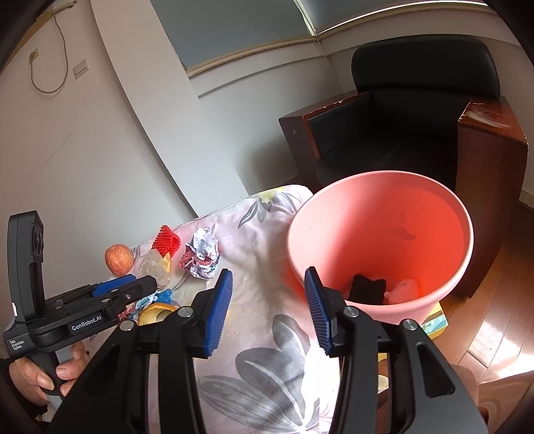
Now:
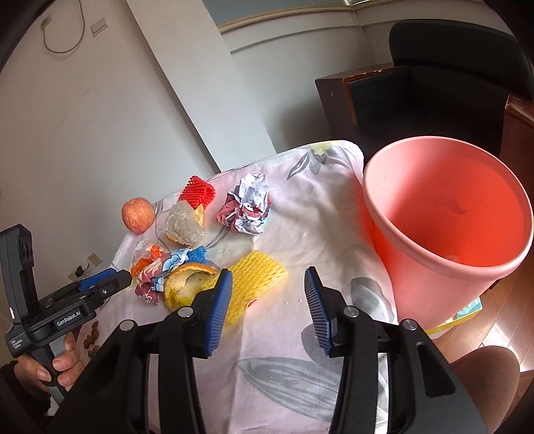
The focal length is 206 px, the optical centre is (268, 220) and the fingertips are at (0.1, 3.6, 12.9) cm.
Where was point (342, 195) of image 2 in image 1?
[277, 242]
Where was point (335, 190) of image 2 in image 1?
[273, 237]
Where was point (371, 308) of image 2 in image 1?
[286, 340]
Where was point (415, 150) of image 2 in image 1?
[352, 188]
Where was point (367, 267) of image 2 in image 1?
[286, 305]
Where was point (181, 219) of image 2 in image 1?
[151, 266]
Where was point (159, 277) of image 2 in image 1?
[134, 314]
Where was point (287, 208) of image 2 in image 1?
[234, 255]
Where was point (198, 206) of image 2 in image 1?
[166, 253]
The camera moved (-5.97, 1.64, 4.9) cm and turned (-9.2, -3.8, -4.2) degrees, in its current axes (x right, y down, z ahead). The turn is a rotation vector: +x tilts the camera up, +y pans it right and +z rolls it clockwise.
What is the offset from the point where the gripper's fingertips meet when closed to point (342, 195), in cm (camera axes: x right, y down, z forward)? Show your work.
Same point in image 1: (277, 242)
Lens distortion: too large to triangulate
Estimated depth ≈ 24.3 cm
Right of the camera ≈ 9.3 cm
Down from the camera ≈ -3.1 cm
Offset = (right, down, depth) - fingertips = (9.3, -3.1, 24.3) - (0.1, 3.6, 12.9) = (9.2, -6.7, 11.4) cm
Would closing now pinch that exact spot? no
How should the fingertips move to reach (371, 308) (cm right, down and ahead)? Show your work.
Same point in image 1: (286, 340)
Lens distortion: too large to triangulate
Estimated depth ≈ 13.6 cm
Right of the camera ≈ 8.2 cm
Down from the camera ≈ 7.0 cm
Offset = (right, down, depth) - fingertips = (8.2, 7.0, 13.6) - (0.1, 3.6, 12.9) = (8.1, 3.4, 0.7) cm
Would closing now pinch that exact spot? no
